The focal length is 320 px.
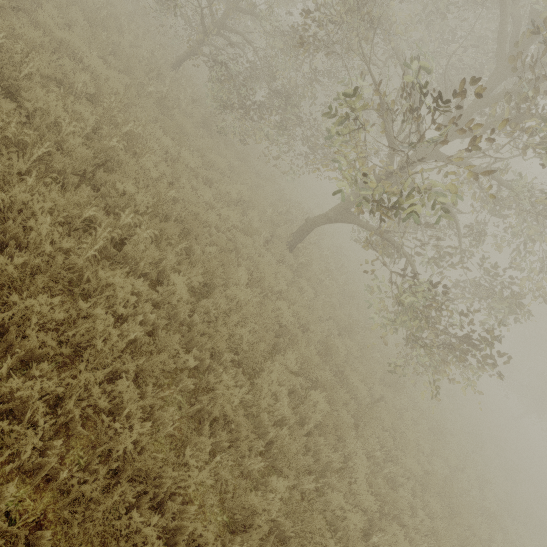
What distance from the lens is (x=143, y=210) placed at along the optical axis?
593 cm

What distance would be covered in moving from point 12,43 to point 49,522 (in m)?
7.89

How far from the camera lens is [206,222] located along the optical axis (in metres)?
8.00

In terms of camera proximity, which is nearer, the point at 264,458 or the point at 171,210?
the point at 264,458

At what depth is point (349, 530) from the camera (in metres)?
5.49

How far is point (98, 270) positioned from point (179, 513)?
332 cm

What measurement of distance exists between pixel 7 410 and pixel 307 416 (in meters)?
4.78

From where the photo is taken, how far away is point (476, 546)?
25.7ft

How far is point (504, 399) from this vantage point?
32.6 metres

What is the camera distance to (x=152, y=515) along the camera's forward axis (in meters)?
3.23

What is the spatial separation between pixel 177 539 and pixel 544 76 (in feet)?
27.7

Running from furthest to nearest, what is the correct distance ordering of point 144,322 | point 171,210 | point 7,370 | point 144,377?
1. point 171,210
2. point 144,322
3. point 144,377
4. point 7,370

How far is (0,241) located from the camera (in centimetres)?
401

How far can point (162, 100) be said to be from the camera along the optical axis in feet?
31.8

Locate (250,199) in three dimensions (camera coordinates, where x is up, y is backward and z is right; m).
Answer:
(2.52, -10.83, -0.77)

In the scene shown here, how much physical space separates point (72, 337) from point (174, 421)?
1725 millimetres

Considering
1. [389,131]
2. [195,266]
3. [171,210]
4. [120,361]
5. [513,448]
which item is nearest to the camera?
[120,361]

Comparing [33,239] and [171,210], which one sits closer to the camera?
[33,239]

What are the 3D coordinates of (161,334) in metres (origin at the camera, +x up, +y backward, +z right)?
(-0.93, -4.98, -1.72)

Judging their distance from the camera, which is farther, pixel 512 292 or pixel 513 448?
pixel 513 448

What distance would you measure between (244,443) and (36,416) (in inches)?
101

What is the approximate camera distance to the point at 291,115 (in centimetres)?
1215

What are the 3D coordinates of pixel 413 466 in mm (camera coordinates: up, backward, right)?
(-4864, -8095, 3542)
